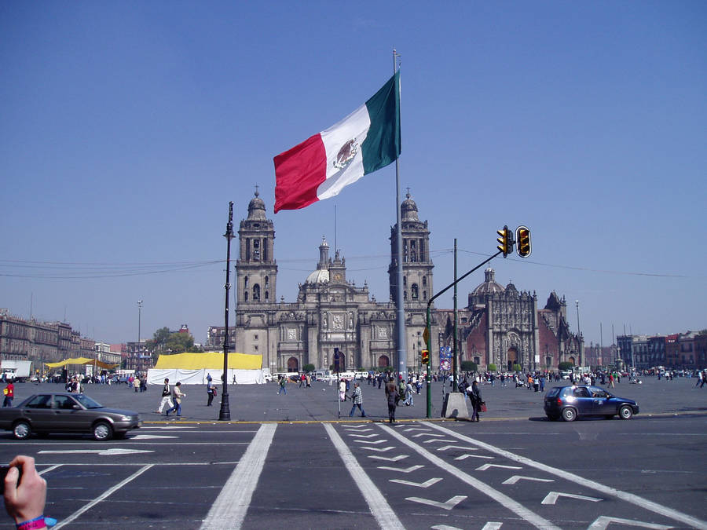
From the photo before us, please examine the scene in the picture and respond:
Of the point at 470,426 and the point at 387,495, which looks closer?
the point at 387,495

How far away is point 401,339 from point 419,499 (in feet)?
43.0

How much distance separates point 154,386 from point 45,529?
2354 inches

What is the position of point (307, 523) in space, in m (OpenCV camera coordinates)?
(-0.57, 3.22, 8.12)

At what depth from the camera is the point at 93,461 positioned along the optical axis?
13.7 metres

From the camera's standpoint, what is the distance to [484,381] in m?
77.9

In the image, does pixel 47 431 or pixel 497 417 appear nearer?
pixel 47 431

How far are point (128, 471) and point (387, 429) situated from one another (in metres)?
10.0

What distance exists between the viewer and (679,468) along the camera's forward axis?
12.1 meters

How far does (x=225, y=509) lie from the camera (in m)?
8.95

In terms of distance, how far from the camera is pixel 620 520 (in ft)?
26.7

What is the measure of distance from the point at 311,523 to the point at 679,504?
5130 mm

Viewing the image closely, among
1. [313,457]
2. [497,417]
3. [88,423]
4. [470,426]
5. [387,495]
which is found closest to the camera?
[387,495]

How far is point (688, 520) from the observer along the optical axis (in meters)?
8.12

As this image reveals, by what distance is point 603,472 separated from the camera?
1182cm

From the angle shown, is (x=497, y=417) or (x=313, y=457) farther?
(x=497, y=417)

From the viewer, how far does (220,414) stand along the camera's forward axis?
24312 millimetres

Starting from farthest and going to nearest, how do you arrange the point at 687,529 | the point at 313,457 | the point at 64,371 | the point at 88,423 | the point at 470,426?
the point at 64,371
the point at 470,426
the point at 88,423
the point at 313,457
the point at 687,529

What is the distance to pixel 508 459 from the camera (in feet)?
44.2

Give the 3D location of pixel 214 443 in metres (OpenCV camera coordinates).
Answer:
(-3.59, 4.62, 16.92)

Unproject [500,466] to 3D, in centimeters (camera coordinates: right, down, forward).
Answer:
(283, 387, 1252)

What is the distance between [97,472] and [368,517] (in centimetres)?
632

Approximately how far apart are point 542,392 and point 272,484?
39528 millimetres
